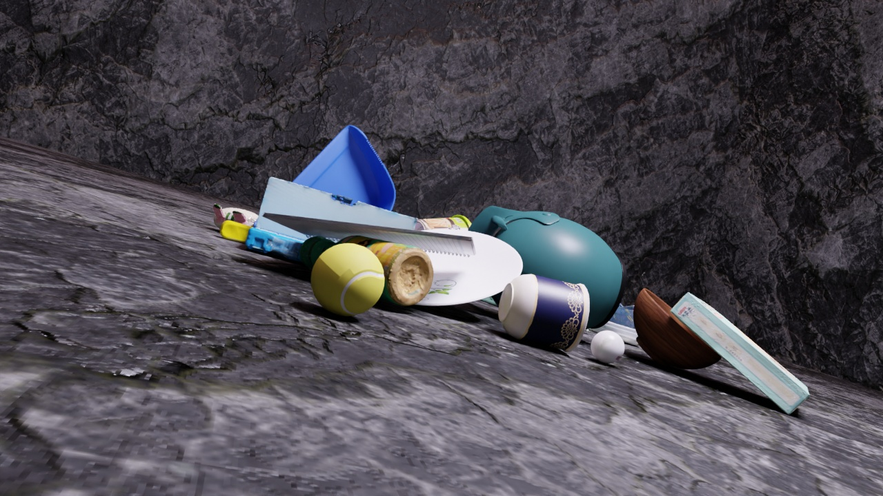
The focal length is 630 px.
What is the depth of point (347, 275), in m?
0.534
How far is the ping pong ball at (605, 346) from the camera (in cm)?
77.8
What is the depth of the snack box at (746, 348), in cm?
89.2
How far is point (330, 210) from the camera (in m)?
0.906
